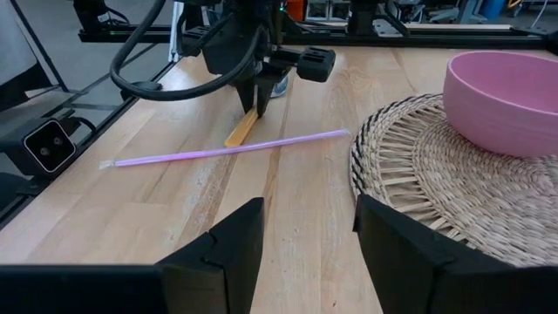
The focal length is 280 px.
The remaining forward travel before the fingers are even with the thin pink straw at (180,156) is 20.6 cm.
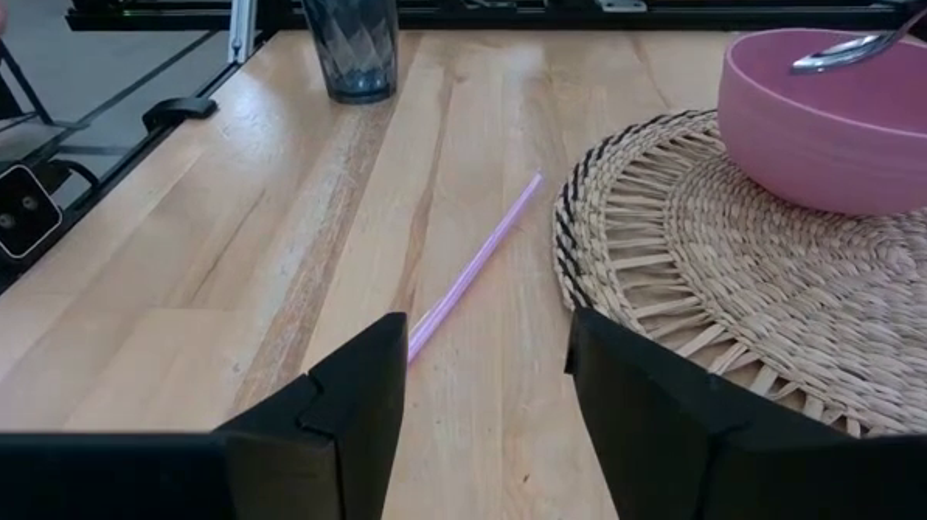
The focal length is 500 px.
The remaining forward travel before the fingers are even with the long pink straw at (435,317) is 13.0 cm.
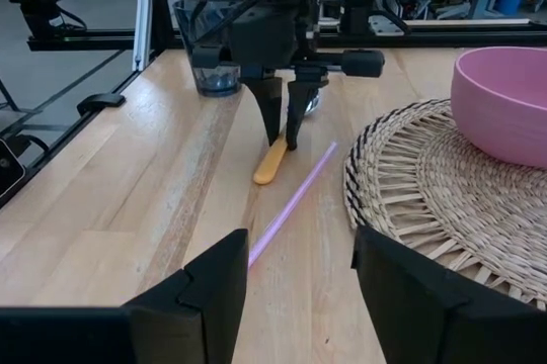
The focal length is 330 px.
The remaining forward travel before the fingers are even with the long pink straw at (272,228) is 13.8 cm.
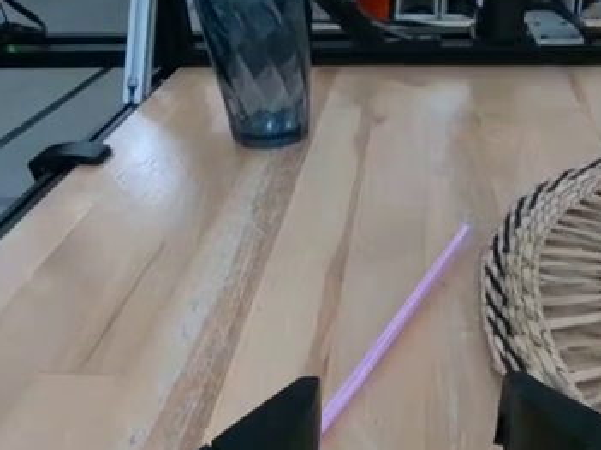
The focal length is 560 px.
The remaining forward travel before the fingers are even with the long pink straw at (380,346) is 15.2 cm.
